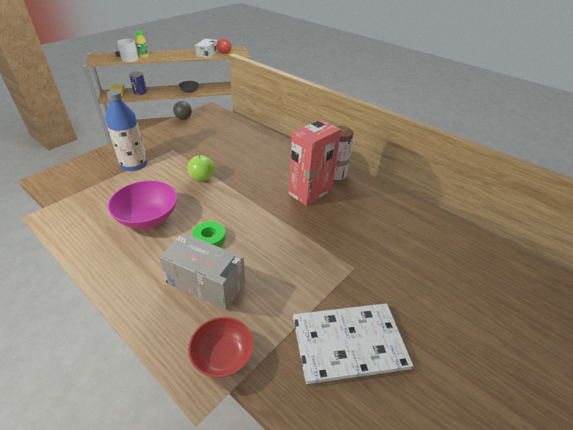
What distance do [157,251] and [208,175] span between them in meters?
0.242

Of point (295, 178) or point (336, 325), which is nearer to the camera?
point (336, 325)

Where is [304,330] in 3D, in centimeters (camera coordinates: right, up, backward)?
(3.1, -19.6, -62.1)

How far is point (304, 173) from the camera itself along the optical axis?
2.717 ft

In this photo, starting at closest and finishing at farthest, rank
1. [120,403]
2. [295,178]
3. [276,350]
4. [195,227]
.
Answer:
[276,350], [195,227], [295,178], [120,403]

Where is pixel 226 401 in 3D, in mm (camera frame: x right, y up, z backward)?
(-235, -733, -1442)

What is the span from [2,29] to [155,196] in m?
2.175

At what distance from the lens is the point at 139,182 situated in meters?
0.839

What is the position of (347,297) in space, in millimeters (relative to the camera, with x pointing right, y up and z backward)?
(115, -155, -687)

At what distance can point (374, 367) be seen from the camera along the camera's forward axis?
578 millimetres

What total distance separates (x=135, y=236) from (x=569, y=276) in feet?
2.953

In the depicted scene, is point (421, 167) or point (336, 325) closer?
point (336, 325)

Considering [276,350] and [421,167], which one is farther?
[421,167]

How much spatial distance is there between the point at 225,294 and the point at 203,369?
12.3 cm

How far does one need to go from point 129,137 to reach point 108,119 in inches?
2.32

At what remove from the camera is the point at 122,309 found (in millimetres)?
649

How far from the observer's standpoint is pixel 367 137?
3.433ft

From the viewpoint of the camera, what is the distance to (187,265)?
0.632 meters

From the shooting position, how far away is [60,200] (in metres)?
0.860

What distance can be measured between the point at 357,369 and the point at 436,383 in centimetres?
12.6

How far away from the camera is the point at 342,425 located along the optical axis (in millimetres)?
524

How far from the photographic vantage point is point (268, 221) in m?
0.831

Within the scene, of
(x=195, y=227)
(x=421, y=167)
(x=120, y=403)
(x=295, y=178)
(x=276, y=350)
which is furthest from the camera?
(x=120, y=403)
